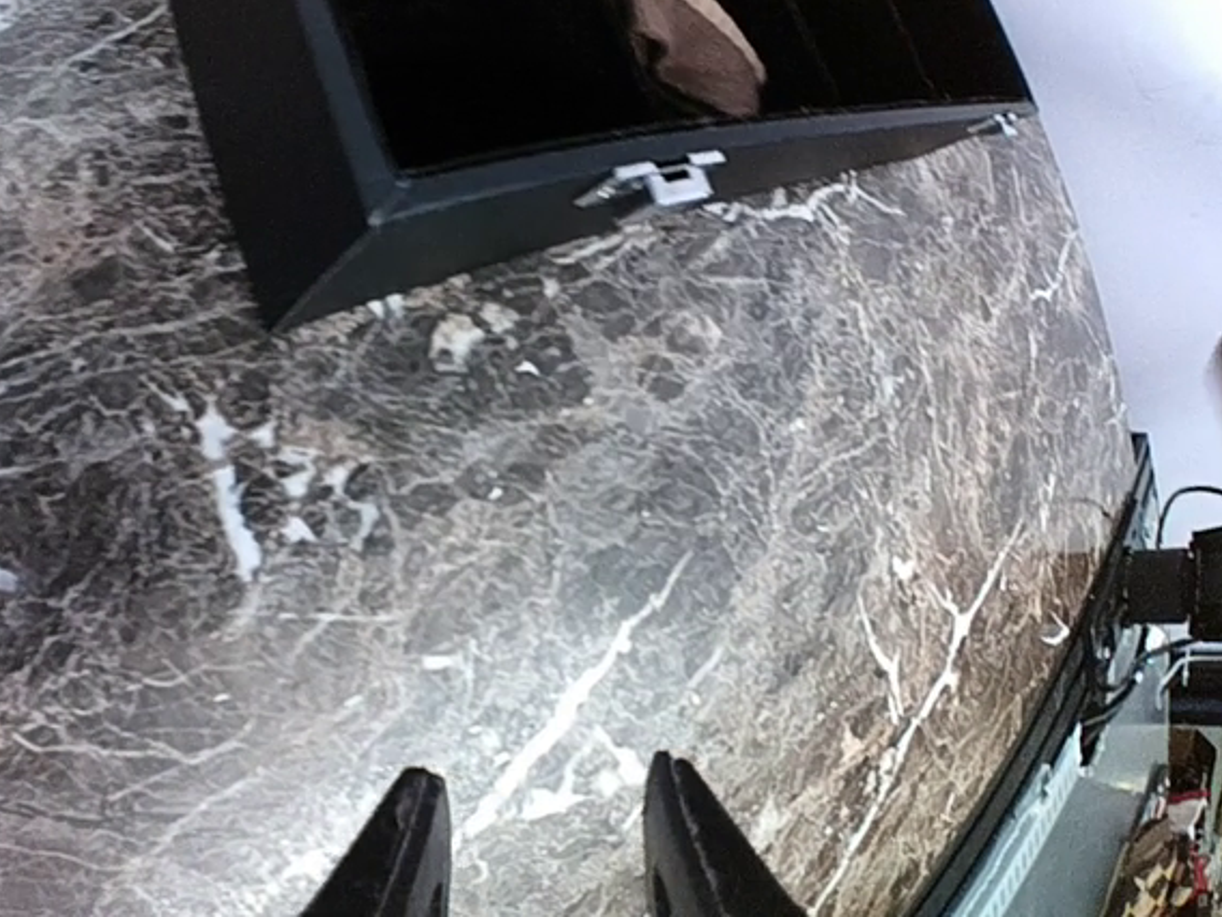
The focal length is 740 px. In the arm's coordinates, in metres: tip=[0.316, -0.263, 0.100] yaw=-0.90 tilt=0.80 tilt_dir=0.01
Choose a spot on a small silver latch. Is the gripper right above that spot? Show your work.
Small silver latch: at (674, 186)
Spot straight below the gripper: (345, 681)
Gap right in the picture ≈ 0.036 m
Gap up in the picture ≈ 0.099 m
Picture right, in the arm's axes = (cos(yaw), sin(yaw)) = (cos(-0.90), sin(-0.90)) = (0.622, -0.783)
Picture up, in the arm's axes = (-sin(yaw), cos(yaw)) = (0.783, 0.622)
Move = gap right × picture right + gap up × picture up = 0.036 × (0.622, -0.783) + 0.099 × (0.783, 0.622) = (0.100, 0.033) m
New position = tip + move = (0.316, -0.263) + (0.100, 0.033) = (0.416, -0.230) m
Distance to move = √(0.100² + 0.033²) = 0.105 m
Lined up (within 0.02 m)? 0.105 ≥ 0.02, so no
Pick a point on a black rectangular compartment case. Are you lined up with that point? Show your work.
Black rectangular compartment case: at (431, 108)
Spot straight below the gripper: (345, 681)
Gap right in the picture ≈ 0.015 m
Gap up in the picture ≈ 0.146 m
Picture right, in the arm's axes = (cos(yaw), sin(yaw)) = (cos(-0.90), sin(-0.90)) = (0.622, -0.783)
Picture up, in the arm's axes = (-sin(yaw), cos(yaw)) = (0.783, 0.622)
Move = gap right × picture right + gap up × picture up = 0.015 × (0.622, -0.783) + 0.146 × (0.783, 0.622) = (0.124, 0.079) m
New position = tip + move = (0.316, -0.263) + (0.124, 0.079) = (0.440, -0.184) m
Distance to move = √(0.124² + 0.079²) = 0.147 m
Lined up (within 0.02 m)? 0.147 ≥ 0.02, so no
